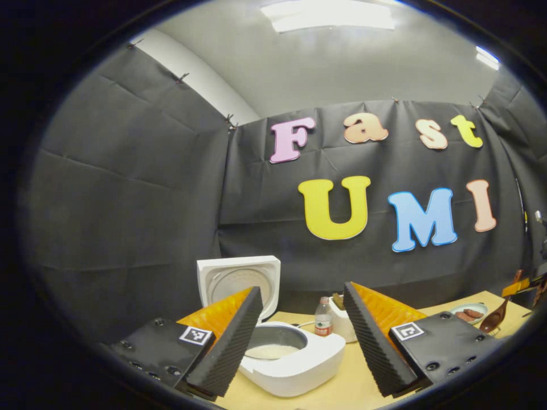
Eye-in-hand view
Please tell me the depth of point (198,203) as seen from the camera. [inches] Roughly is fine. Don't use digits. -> Thirty-eight inches.
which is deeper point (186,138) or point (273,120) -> Point (273,120).
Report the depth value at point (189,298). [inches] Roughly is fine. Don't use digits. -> Thirty inches.
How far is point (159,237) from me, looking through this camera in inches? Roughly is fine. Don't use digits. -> Twenty-seven inches.
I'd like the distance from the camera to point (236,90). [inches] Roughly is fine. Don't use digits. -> Eighty-three inches.
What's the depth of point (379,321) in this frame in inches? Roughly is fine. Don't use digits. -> Three inches.
